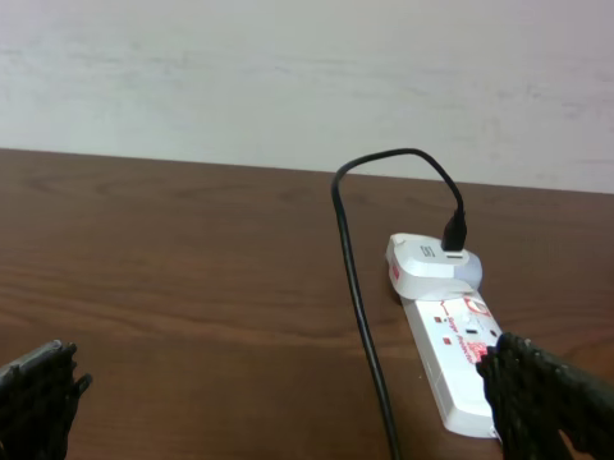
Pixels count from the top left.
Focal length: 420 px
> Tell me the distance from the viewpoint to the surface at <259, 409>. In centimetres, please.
26.5 cm
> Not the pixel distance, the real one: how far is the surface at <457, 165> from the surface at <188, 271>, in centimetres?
41.6 cm
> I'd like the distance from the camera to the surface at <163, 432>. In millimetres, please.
243 mm
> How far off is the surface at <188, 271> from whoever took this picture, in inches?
14.9 in
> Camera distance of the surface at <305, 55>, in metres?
0.530 m
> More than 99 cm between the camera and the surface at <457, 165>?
no
